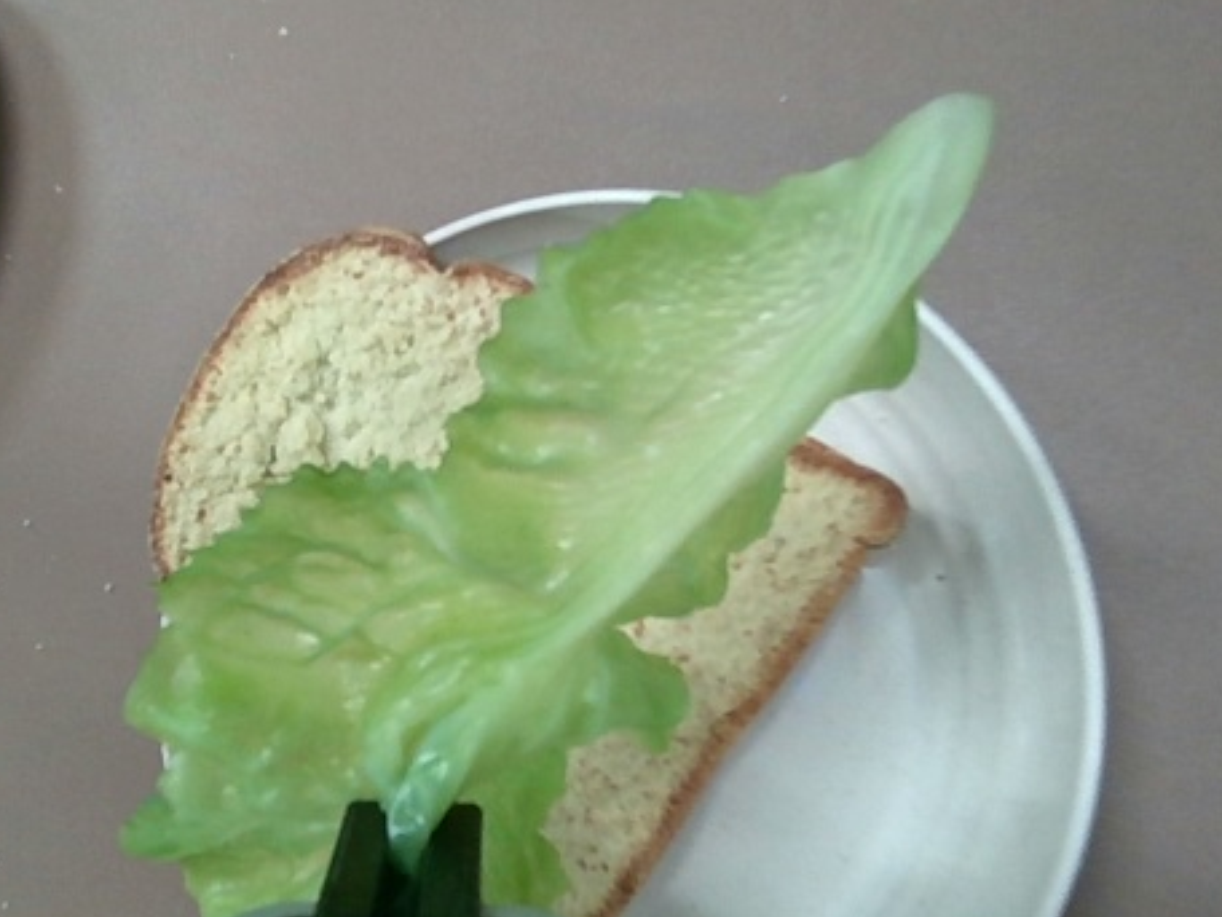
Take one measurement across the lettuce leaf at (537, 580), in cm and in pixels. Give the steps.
Real span ≈ 15.6 cm
Edges: (190, 889), (969, 196)
Span in pixels = √((969 - 190)² + (889 - 196)²) = 1043 px
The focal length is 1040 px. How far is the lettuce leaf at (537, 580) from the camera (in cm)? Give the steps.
Distance = focal length · real span / span in pixels = 1040 · 15.6 / 1043 = 15.6 cm
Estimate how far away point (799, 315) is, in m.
0.149
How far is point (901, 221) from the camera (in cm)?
14.7
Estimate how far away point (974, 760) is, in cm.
19.2
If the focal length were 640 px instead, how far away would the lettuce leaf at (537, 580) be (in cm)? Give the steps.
Distance = focal length · real span / span in pixels = 640 · 15.6 / 1043 = 9.6 cm
